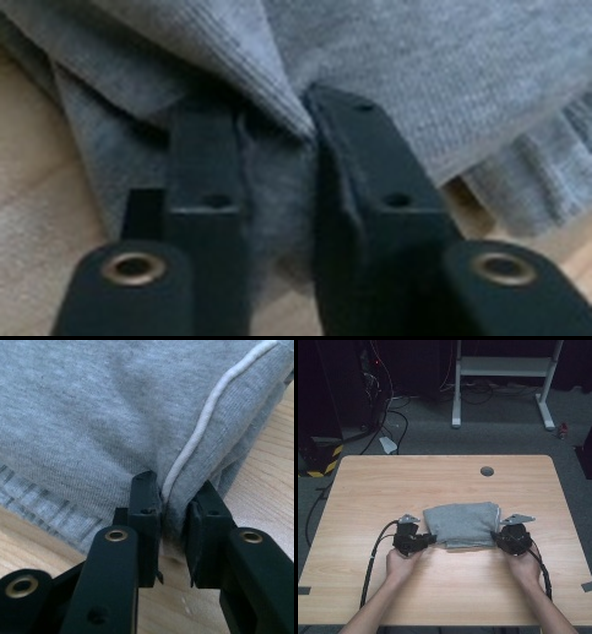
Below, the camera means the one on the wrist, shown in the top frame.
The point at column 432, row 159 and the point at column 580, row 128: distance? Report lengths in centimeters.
Approximately 4.5 centimeters
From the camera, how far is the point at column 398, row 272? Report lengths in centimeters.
Approximately 8.0 centimeters
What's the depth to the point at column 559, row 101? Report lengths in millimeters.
Approximately 117 millimeters
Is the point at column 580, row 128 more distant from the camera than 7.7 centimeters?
Yes
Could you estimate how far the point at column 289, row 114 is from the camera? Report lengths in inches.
Approximately 3.5 inches
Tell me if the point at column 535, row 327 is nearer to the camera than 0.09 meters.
Yes
